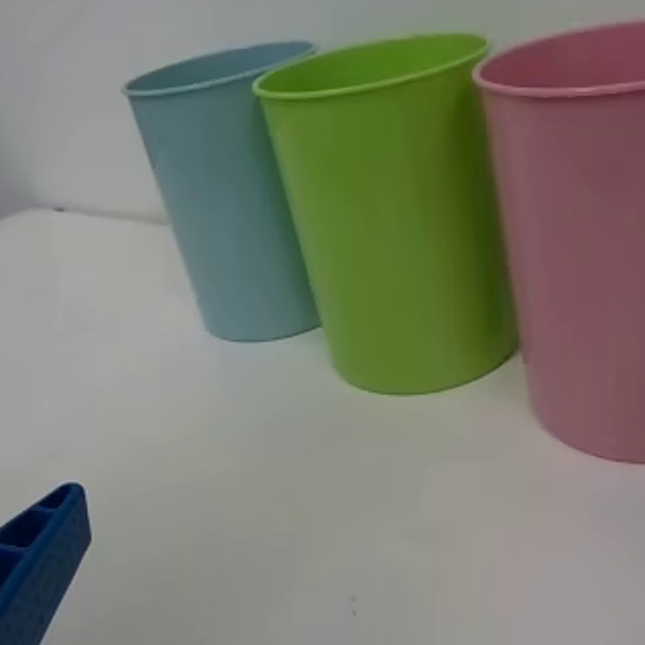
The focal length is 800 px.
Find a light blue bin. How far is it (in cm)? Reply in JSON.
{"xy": [214, 165], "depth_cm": 61.0}
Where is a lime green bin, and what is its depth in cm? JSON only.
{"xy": [387, 178], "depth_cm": 49.2}
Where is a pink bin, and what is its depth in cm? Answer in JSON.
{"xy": [637, 206], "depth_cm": 38.8}
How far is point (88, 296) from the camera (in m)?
0.85
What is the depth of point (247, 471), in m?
0.52
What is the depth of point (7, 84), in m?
1.04
